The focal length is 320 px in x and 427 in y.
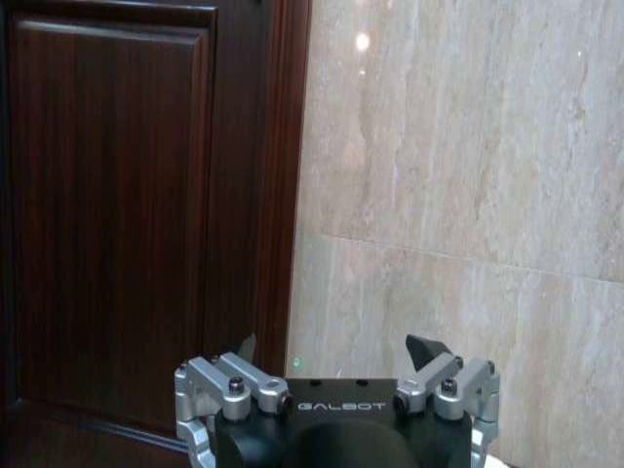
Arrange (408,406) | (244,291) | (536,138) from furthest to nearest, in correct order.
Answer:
(244,291) > (536,138) > (408,406)

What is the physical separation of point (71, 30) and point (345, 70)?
533 millimetres

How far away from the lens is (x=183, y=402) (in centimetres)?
14.6

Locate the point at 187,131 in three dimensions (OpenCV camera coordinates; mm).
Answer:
(-236, -147, 579)

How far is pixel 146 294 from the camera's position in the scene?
624 mm

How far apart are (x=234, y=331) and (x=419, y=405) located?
0.524 m

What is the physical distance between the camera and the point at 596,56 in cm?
40.5

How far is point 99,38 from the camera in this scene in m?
0.584

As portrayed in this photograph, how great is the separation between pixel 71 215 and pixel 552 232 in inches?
32.85

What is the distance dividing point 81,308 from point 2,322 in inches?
7.38

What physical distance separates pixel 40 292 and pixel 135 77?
397mm

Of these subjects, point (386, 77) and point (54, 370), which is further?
point (54, 370)

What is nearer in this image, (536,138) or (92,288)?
(536,138)

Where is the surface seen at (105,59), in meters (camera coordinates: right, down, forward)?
(-0.393, -0.248, 0.586)

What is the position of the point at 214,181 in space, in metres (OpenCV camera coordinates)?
(-0.188, -0.077, 0.580)

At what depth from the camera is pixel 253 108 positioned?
55.6cm

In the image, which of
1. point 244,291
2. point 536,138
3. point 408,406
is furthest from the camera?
point 244,291

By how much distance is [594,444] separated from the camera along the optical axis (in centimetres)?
44.5

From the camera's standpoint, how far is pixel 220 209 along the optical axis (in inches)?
22.98

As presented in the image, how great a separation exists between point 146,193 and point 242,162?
19.8 cm

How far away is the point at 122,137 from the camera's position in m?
0.597

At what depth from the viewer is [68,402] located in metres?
0.674
